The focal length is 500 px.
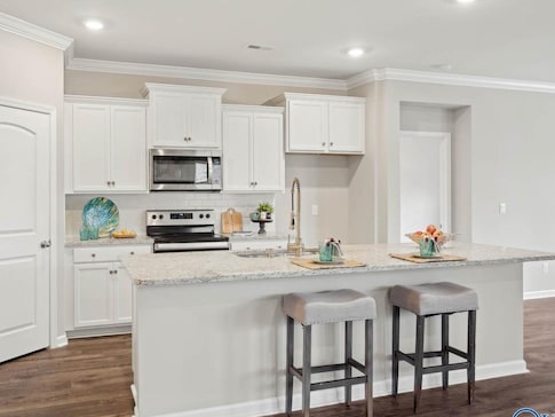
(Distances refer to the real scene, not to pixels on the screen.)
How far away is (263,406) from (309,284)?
2.49 feet

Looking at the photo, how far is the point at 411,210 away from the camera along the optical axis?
599 centimetres

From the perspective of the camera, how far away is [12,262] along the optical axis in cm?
377

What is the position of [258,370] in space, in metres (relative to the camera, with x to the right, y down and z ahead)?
(-0.12, 0.96, 2.94)

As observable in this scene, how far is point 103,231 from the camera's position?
4.89m

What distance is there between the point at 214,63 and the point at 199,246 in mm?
1878

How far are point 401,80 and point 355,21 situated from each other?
1736 millimetres

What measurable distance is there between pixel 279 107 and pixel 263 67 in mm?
457

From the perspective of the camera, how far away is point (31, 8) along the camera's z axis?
3486 millimetres

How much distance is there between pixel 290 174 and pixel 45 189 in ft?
8.77

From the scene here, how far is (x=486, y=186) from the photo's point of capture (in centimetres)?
597

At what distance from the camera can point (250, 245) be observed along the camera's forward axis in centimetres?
497

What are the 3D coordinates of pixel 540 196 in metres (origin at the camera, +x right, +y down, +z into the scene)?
(3.26, -0.15, 6.31)

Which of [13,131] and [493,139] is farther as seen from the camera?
[493,139]

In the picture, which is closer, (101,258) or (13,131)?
(13,131)

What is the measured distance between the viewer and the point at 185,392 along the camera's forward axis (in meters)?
2.77

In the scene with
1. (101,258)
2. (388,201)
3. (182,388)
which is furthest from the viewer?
(388,201)

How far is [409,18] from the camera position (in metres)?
3.85

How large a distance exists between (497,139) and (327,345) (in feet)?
13.2

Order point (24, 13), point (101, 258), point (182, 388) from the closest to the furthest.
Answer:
point (182, 388)
point (24, 13)
point (101, 258)

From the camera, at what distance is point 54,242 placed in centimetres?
410

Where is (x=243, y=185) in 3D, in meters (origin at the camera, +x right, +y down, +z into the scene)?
(-0.36, -0.25, 5.16)

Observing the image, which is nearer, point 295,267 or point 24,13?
point 295,267
